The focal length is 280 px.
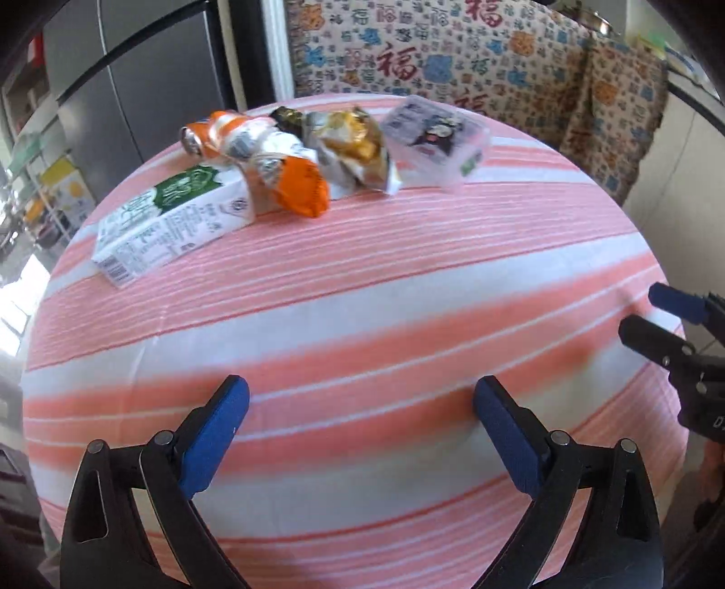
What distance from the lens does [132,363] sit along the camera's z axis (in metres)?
0.12

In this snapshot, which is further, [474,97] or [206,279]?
[474,97]

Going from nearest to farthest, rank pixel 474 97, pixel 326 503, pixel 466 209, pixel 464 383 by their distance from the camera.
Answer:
pixel 326 503 < pixel 464 383 < pixel 466 209 < pixel 474 97

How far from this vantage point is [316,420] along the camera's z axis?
0.361ft

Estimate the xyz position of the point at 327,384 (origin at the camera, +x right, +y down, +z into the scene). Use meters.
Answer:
(-0.014, 0.037, 0.119)

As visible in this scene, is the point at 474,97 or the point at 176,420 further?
the point at 474,97

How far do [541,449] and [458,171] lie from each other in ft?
0.57

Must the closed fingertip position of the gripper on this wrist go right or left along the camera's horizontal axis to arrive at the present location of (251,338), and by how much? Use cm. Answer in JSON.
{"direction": "left", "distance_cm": 5.3}

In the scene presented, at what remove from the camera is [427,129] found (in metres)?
0.18

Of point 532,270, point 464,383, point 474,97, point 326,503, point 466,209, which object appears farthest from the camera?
point 474,97

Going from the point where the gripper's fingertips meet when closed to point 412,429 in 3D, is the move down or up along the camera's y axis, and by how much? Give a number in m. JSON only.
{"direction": "down", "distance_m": 0.019}

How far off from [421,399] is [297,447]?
57mm

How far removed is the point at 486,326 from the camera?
0.13 metres

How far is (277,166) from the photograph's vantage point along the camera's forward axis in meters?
0.14

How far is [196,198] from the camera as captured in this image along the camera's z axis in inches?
5.63

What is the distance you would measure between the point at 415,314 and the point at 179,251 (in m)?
0.16

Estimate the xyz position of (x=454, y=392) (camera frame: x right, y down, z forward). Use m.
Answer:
(0.042, 0.041, 0.115)

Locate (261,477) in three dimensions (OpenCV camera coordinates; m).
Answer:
(-0.041, 0.074, 0.095)

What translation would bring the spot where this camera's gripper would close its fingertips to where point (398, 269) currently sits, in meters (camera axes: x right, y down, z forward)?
(0.022, -0.052, 0.023)

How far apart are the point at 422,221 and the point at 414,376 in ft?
0.34

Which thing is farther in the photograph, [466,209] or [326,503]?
[466,209]

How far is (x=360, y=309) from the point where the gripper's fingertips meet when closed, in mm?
31

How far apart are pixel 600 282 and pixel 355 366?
18.5 cm

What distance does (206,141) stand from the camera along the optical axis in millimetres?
192

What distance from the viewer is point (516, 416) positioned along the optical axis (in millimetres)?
78

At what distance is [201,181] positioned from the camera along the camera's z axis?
14.8 cm

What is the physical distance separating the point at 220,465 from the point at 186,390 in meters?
0.04
